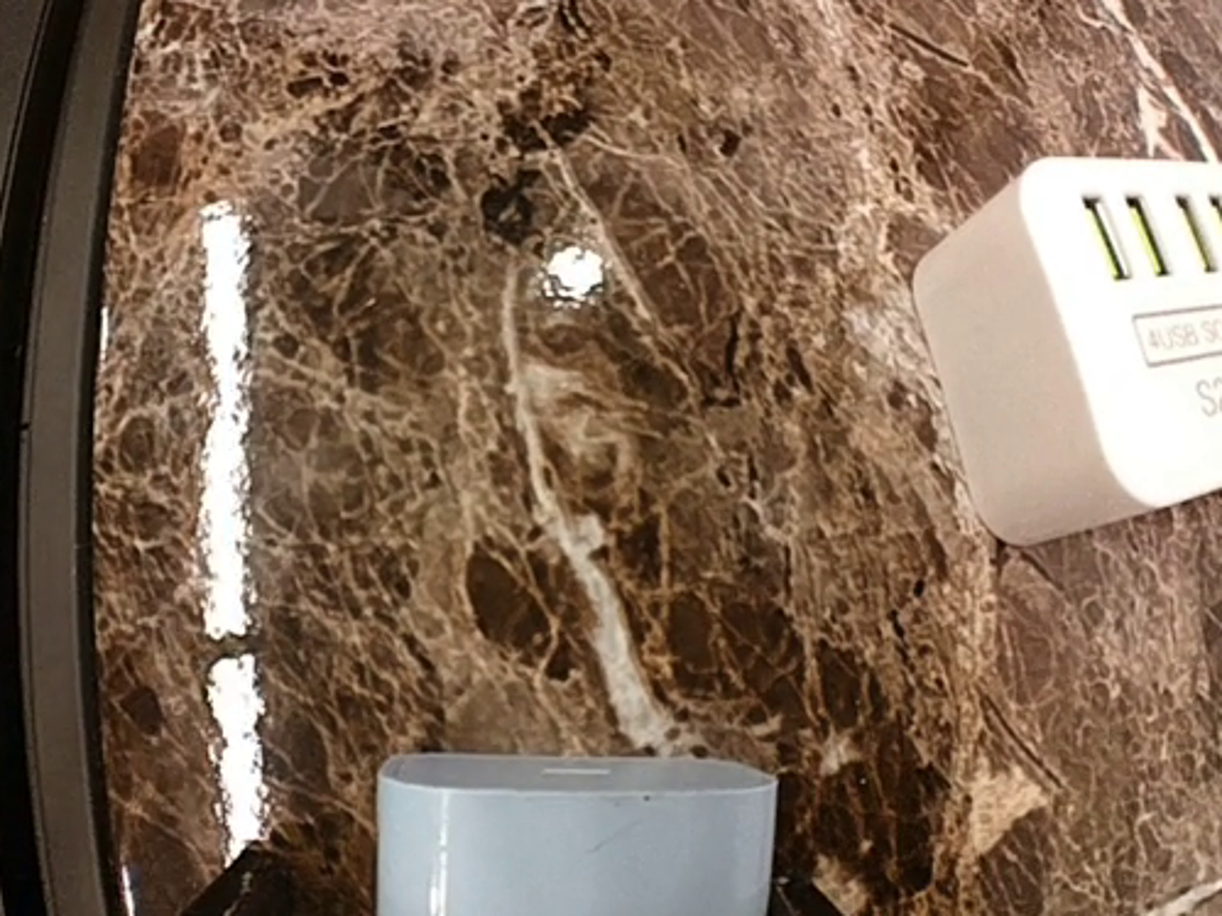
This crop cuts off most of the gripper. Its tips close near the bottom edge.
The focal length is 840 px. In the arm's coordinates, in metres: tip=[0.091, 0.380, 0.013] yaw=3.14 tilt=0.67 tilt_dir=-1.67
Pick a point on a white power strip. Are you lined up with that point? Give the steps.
White power strip: pixel (1120, 317)
Spot straight below the gripper: (516, 898)
Error right in the picture: about 0.076 m
Error up in the picture: about 0.068 m
Picture right, in the arm's axes = (cos(yaw), sin(yaw)) = (cos(3.14), sin(3.14)) = (-1.000, 0.002)
Picture up, in the arm's axes = (-sin(yaw), cos(yaw)) = (-0.002, -1.000)
Move = error right * picture right + error up * picture up = 0.076 * (-1.000, 0.002) + 0.068 * (-0.002, -1.000) = (-0.076, -0.068) m
Target = tip + move = (0.091, 0.380) + (-0.076, -0.068) = (0.015, 0.312) m
Distance to move = sqrt((-0.076)^2 + (-0.068)^2) = 0.102 m
Lined up (within 0.02 m)? 0.102 >= 0.02, so no
